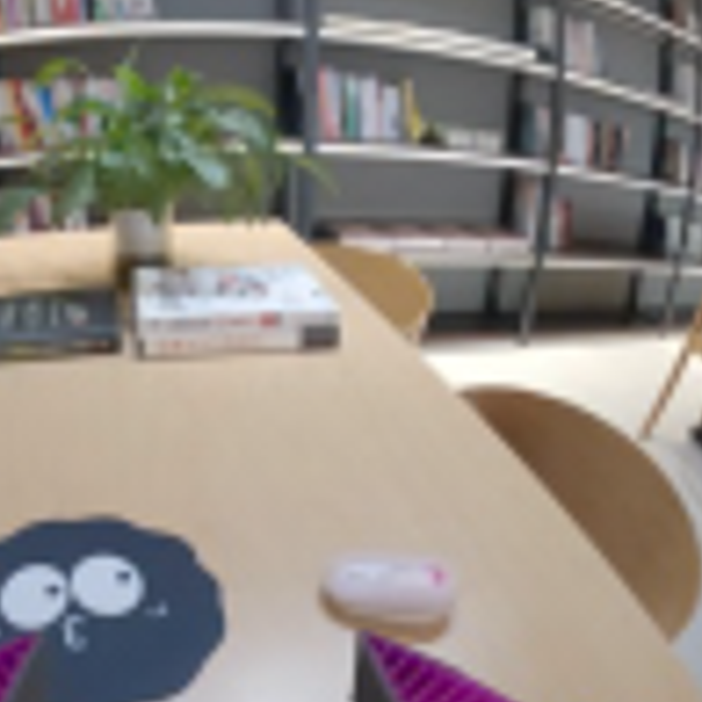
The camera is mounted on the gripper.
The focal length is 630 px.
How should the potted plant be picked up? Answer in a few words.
by its pot, keeping it upright
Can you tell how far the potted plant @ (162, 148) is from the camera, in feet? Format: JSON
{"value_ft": 2.8}
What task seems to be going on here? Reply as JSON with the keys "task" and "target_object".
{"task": "possibly reaching for an object on the table", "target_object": "small pale rounded object, perhaps a computer mouse"}
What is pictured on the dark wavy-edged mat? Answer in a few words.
a cartoon face with big eyes
